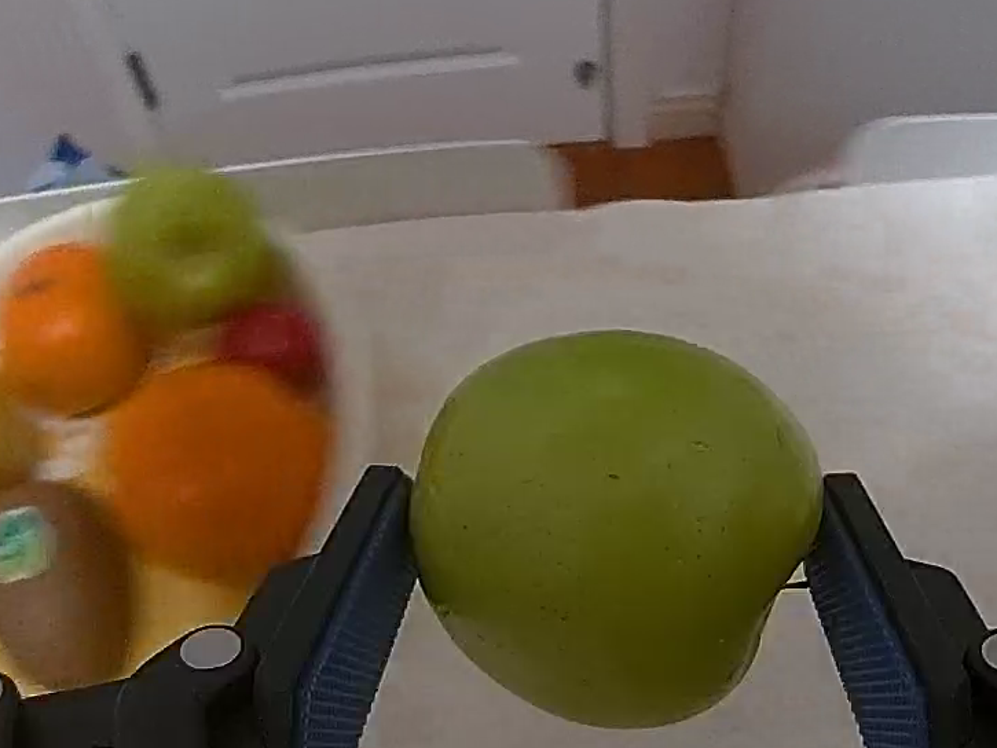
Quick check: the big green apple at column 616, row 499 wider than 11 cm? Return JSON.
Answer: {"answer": false}
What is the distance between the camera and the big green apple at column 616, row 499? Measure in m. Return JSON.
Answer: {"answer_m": 0.09}
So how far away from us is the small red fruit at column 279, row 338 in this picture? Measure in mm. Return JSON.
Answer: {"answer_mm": 232}
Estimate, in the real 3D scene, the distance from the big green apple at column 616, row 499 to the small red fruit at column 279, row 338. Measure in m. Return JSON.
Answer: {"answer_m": 0.17}
